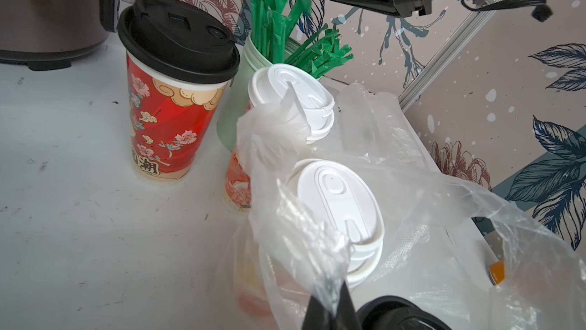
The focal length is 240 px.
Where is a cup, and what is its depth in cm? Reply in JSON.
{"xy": [183, 55], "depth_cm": 17.8}
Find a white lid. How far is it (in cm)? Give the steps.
Position in the image: (268, 86)
Edges: (255, 73), (333, 123)
Apparent size = √((333 - 255)² + (123 - 73)²) = 93 px
Real size ≈ 8.5 cm
Depth = focal length × real size / apparent size = 240 × 8.5 / 93 = 21.9 cm
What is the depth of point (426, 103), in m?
0.89
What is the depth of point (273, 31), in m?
0.27
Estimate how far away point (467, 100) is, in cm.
76.6
